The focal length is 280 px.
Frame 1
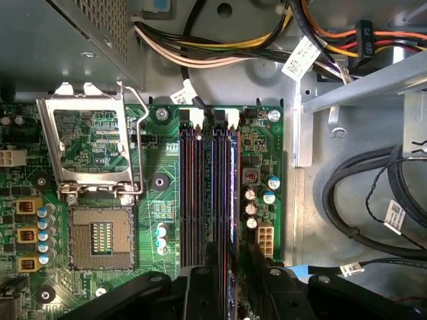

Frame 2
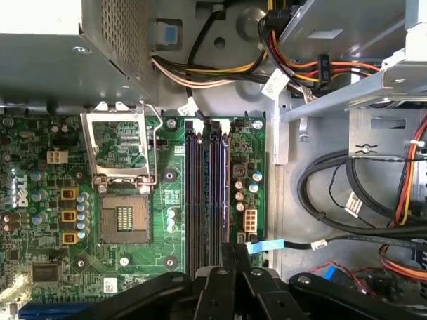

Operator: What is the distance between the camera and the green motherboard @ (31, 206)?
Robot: 22.8 centimetres.
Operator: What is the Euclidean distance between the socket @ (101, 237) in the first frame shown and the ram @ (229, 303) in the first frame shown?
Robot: 9.2 centimetres.
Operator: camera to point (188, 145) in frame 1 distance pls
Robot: 17.3 centimetres.
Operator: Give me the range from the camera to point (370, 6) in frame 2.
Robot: 14.3 centimetres.
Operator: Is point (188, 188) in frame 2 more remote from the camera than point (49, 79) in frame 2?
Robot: Yes.
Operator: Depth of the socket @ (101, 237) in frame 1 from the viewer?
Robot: 17.7 centimetres.
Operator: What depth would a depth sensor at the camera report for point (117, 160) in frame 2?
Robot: 22.9 centimetres.
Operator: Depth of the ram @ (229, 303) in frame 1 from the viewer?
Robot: 17.1 centimetres.
